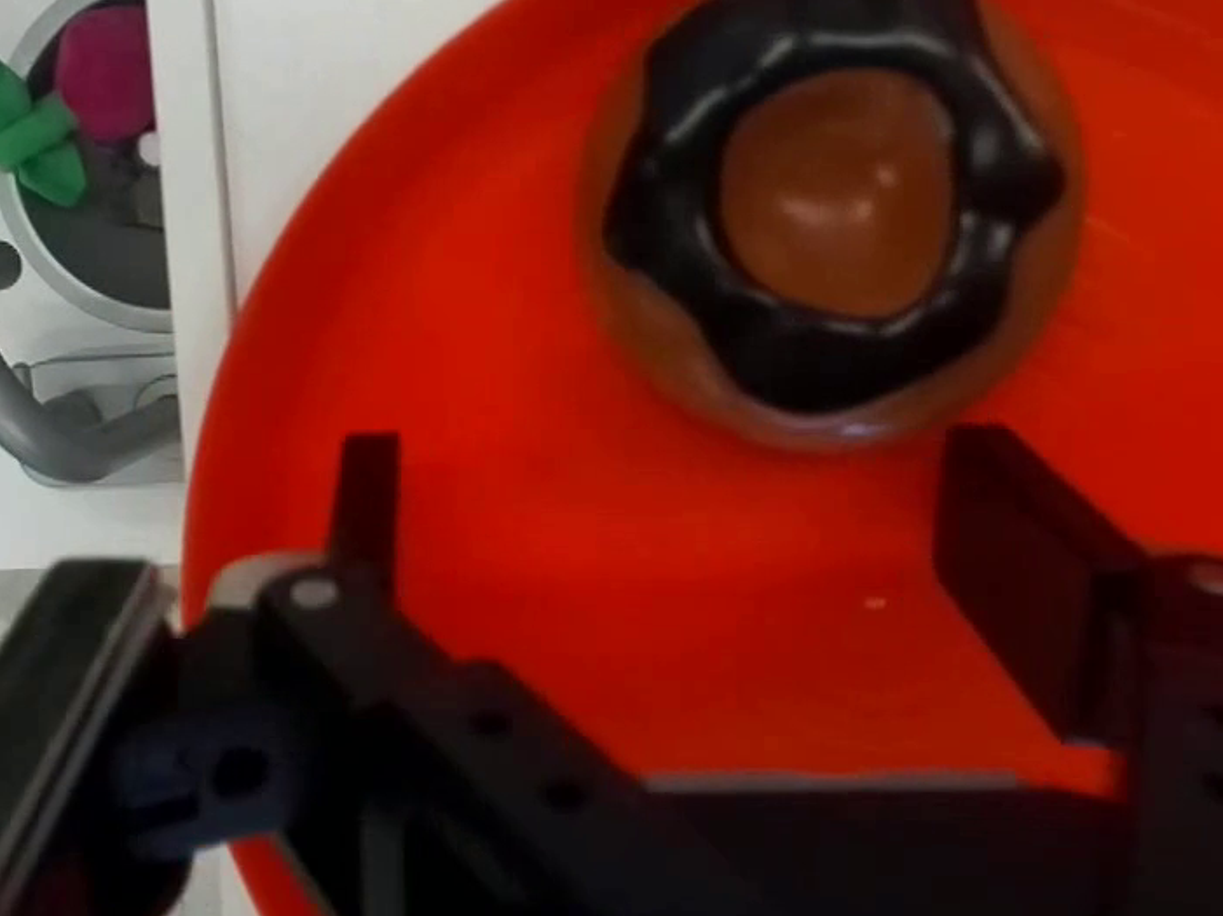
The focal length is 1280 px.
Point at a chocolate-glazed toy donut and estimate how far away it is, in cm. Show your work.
Location: (833, 173)
Opposite edges: (642, 369), (1021, 39)
Span in pixels = sqrt((1021 - 642)^2 + (369 - 39)^2) = 503 px
Physical span ≈ 5.6 cm
Depth = focal length * physical span / span in pixels = 1280 * 5.6 / 503 = 14.3 cm
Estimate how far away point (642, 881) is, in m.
0.076
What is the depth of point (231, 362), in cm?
15.8
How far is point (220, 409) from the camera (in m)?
0.159
